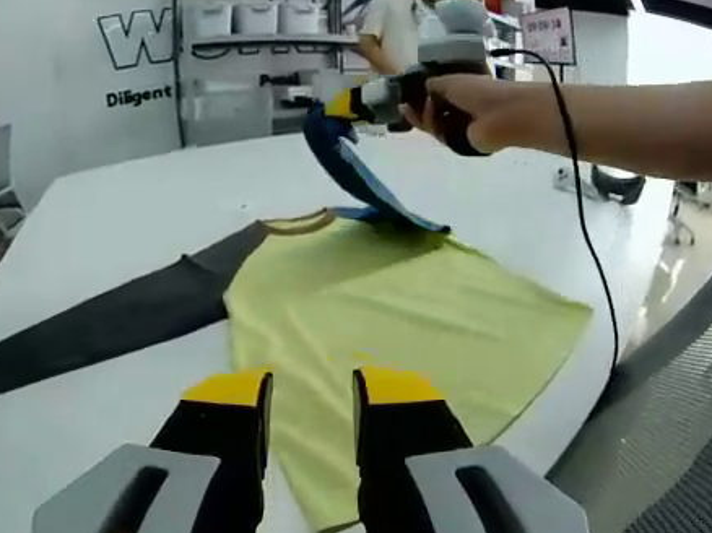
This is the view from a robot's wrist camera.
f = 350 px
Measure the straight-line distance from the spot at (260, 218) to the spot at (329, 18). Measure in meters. 2.980 meters.
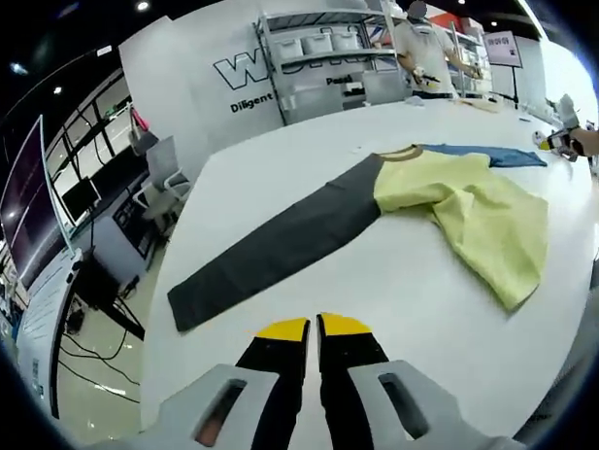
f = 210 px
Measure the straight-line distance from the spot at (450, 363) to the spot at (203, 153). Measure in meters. 2.739 meters.
